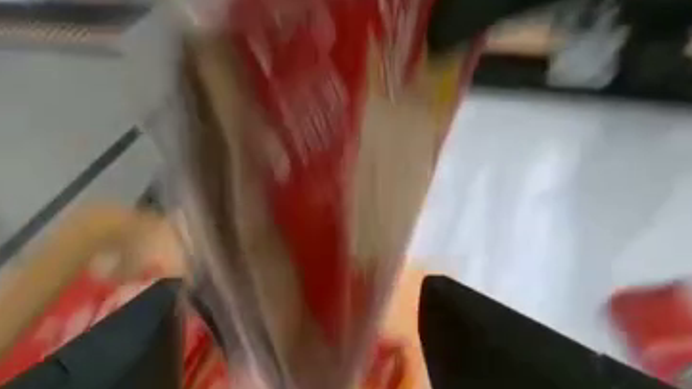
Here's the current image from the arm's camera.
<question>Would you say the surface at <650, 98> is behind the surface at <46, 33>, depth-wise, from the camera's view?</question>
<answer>nope</answer>
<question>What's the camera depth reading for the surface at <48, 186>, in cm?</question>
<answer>212.2 centimeters</answer>
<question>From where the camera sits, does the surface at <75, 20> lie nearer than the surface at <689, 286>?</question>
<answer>nope</answer>
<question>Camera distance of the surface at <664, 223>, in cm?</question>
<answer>48.3 centimeters</answer>
